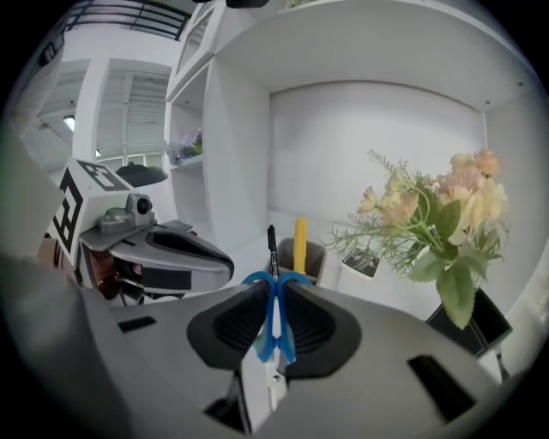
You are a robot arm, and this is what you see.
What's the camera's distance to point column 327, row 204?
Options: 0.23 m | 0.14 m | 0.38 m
0.38 m
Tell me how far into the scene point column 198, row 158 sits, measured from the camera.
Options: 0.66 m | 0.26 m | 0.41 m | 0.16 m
0.26 m
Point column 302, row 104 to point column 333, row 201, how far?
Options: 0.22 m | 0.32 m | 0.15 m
0.32 m
